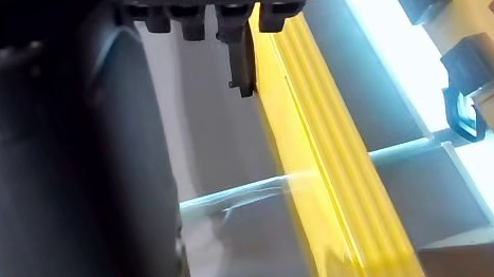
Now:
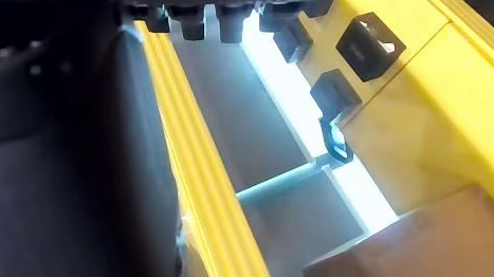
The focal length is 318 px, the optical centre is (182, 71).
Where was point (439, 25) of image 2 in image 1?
out of view
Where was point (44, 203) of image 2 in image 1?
on the gripper
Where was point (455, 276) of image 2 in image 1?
out of view
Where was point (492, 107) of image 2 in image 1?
out of view
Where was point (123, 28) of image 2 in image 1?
on the gripper
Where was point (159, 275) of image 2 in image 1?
on the gripper
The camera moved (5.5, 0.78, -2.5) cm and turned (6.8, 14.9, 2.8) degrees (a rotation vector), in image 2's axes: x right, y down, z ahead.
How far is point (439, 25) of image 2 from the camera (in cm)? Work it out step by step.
Same point in image 1: out of view, so can't triangulate
Depth by eye ≈ 57.4 cm
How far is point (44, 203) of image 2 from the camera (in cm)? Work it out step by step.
Same point in image 1: it moves with the camera, so can't triangulate
Depth by eye ≈ 4.9 cm
